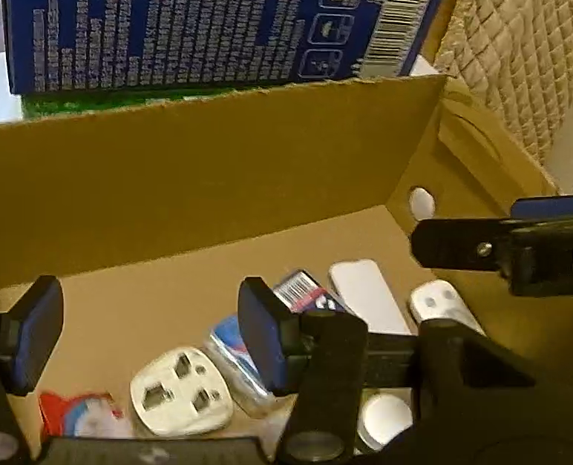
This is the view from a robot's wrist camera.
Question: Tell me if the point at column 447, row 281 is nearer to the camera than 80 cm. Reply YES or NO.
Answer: YES

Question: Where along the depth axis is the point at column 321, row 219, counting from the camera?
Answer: 41.6 cm

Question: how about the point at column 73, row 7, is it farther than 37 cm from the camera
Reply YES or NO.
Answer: NO

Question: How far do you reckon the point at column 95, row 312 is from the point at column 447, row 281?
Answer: 25.2 cm

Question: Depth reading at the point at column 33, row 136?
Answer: 22.9 cm

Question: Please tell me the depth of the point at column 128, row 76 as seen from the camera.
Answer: 29.9 cm

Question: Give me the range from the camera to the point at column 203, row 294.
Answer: 34.8 cm

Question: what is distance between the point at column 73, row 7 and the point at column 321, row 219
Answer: 23.7 cm

